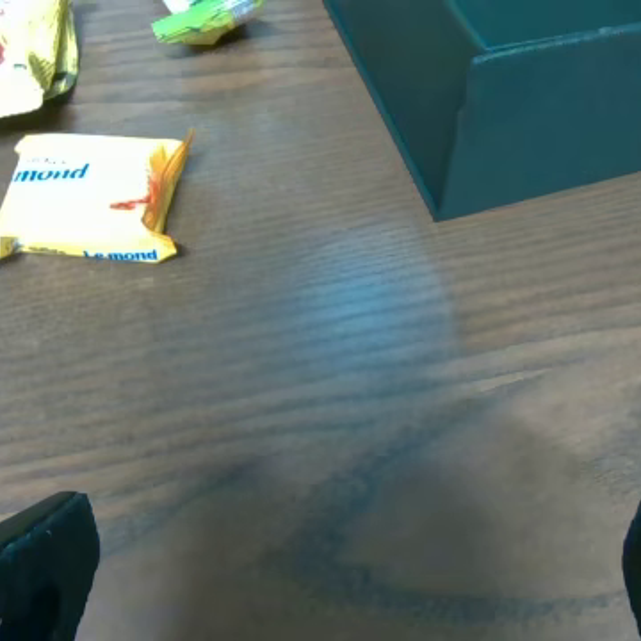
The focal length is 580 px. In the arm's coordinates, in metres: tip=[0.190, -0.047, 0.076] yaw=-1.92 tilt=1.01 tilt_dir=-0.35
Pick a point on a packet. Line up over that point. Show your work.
Packet: pixel (86, 205)
Spot straight below the gripper: (348, 593)
Error right in the image ≈ -0.100 m
Error up in the image ≈ 0.128 m
Image right, in the arm's axes = (cos(yaw), sin(yaw)) = (cos(-1.92), sin(-1.92)) = (-0.342, -0.940)
Image up, in the arm's axes = (-sin(yaw), cos(yaw)) = (0.940, -0.342)
Move = error right * image right + error up * image up = -0.100 * (-0.342, -0.940) + 0.128 * (0.940, -0.342) = (0.155, 0.050) m
Goal = tip + move = (0.190, -0.047) + (0.155, 0.050) = (0.345, 0.003) m
Distance to move = sqrt(0.155^2 + 0.050^2) = 0.163 m
Lined up to begin with (within 0.02 m)? 0.163 >= 0.02, so no
